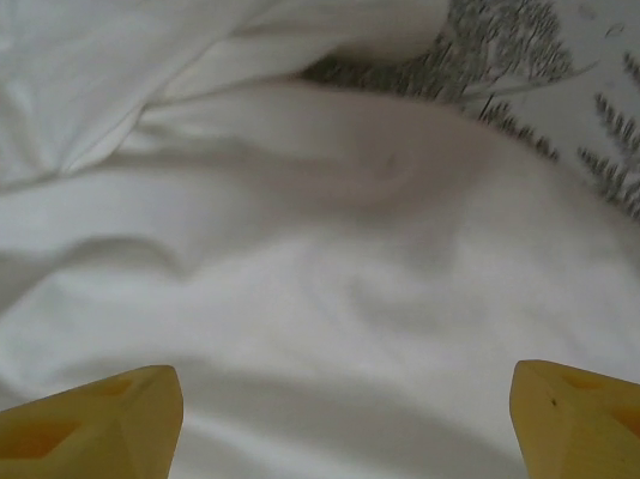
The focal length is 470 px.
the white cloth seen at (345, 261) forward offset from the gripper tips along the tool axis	3.4 inches
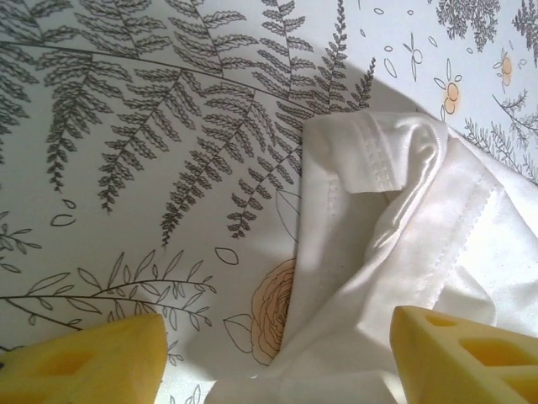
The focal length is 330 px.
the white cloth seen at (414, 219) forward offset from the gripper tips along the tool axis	1.4 inches
